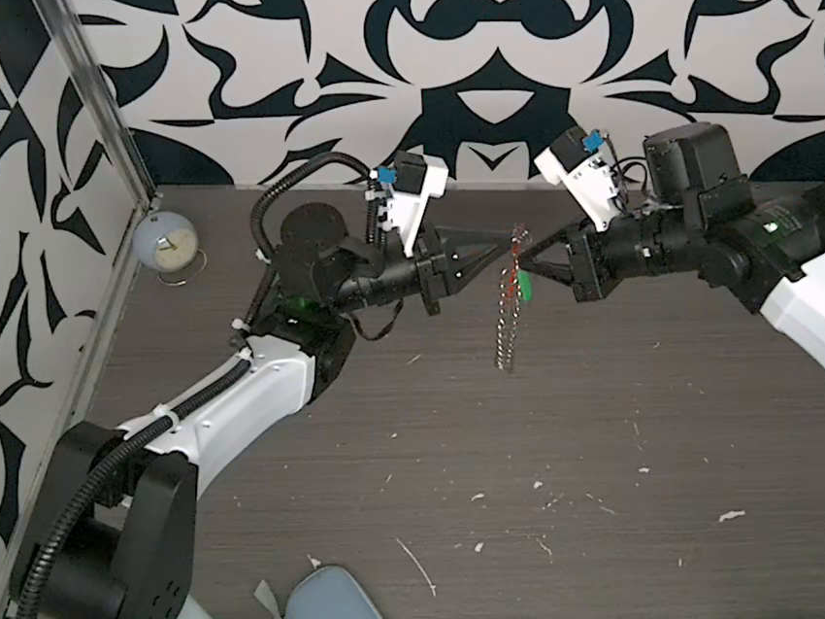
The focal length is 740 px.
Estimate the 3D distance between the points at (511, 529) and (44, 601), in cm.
54.4
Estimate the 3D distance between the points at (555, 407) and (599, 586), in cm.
22.9
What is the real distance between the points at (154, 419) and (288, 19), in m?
0.706
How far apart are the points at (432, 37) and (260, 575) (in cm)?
74.7
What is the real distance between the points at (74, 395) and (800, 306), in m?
0.970
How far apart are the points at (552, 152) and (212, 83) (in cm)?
68.6
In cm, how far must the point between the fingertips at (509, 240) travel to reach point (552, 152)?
11.4
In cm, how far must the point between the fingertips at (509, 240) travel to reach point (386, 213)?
13.0
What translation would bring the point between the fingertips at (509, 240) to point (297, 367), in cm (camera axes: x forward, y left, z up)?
-12.3, 18.5, -11.1
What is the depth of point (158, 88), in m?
1.135
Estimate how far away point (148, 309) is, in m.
1.095
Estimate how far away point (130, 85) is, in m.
1.127
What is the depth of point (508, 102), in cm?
115.8
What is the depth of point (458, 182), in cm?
128.7
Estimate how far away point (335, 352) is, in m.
0.665
